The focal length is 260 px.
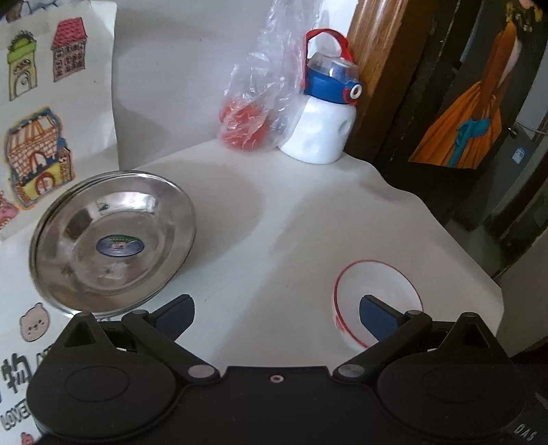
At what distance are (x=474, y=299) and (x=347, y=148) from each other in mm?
324

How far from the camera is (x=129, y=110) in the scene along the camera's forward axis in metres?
0.232

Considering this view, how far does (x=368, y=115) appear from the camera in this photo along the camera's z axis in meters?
0.389

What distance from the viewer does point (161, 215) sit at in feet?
0.707

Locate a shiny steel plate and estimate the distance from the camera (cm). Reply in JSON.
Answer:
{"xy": [113, 241], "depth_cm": 20.1}

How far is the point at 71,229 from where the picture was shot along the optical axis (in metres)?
0.186

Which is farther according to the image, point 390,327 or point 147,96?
point 147,96

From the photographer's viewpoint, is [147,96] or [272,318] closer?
[272,318]

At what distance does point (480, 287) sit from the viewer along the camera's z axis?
10.85 inches

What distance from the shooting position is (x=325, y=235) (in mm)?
274

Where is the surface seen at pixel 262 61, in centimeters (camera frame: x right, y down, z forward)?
(-1.5, -20.0, 24.4)

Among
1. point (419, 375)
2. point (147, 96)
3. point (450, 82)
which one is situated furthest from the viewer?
point (450, 82)

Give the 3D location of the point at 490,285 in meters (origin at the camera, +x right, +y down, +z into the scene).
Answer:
(0.329, 0.077, 0.283)

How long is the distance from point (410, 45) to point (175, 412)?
538 millimetres

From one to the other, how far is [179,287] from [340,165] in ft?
0.952

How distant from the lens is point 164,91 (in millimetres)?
249

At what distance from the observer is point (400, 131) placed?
1.793 feet

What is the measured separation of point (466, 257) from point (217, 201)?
1.186ft
